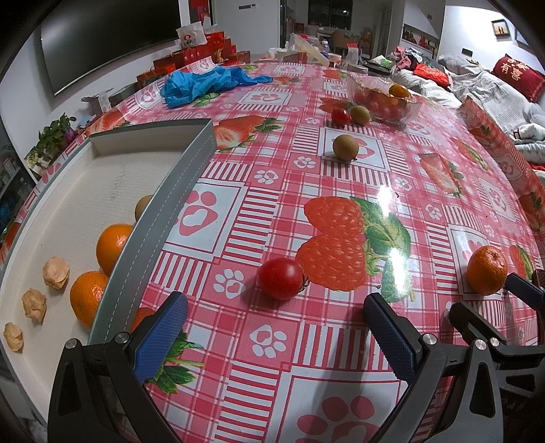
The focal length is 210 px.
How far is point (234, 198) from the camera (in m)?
0.16
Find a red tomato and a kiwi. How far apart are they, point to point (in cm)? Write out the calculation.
Red tomato: at (280, 278), depth ≈ 10.1 cm
Kiwi: at (345, 147), depth ≈ 16.9 cm
Difference in the image plane ≈ 11.6 cm
Depth difference = 16.9 - 10.1 = 6.8 cm
Straight-line distance = √(difference in the image plane² + depth difference²) = √(11.6² + 6.8²) = 13.4 cm
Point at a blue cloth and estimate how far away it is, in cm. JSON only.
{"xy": [204, 85], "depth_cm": 28.3}
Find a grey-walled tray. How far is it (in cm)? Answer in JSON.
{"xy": [170, 208], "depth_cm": 13.4}
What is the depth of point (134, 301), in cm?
10.1
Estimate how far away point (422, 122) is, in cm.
27.2
